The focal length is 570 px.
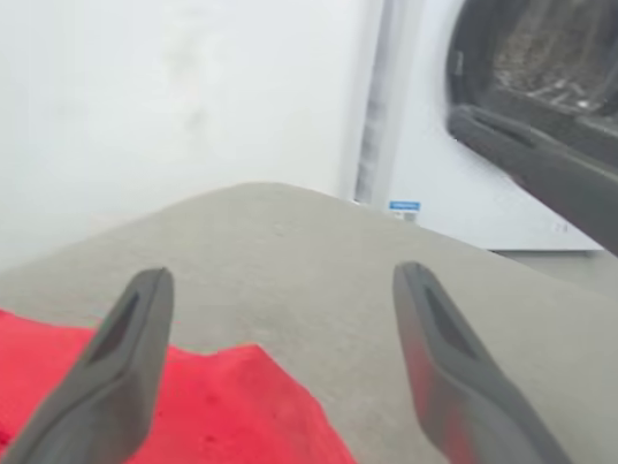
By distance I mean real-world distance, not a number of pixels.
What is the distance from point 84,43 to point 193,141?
197mm

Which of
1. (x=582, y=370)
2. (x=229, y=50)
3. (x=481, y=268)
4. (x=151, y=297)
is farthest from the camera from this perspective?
(x=229, y=50)

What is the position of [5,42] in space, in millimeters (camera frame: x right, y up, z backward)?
(-290, 181, -533)

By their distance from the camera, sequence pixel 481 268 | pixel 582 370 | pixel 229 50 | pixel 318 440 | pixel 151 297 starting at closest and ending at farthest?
pixel 151 297
pixel 318 440
pixel 582 370
pixel 481 268
pixel 229 50

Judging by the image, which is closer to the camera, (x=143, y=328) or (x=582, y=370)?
(x=143, y=328)

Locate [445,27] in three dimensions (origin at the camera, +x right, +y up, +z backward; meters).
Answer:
(0.229, 0.343, -0.948)

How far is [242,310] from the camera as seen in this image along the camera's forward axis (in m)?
0.412

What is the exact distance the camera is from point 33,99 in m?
0.570

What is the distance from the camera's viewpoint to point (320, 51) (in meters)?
0.904

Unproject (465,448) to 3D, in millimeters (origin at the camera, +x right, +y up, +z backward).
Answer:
(20, -28, -72)

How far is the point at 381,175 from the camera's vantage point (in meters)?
1.179

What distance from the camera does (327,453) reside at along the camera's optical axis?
293 millimetres

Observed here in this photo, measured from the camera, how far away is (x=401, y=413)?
13.20 inches

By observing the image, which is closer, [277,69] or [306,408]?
[306,408]

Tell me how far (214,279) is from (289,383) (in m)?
0.148

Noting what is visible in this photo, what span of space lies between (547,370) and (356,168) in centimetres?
74.1

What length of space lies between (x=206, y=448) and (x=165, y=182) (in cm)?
51.4

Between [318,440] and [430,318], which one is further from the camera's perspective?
[318,440]

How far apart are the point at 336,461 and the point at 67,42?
503mm

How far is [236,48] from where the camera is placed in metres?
0.764

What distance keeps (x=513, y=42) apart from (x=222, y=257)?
27.76 inches

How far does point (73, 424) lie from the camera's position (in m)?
0.071

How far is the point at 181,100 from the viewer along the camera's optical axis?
28.22 inches
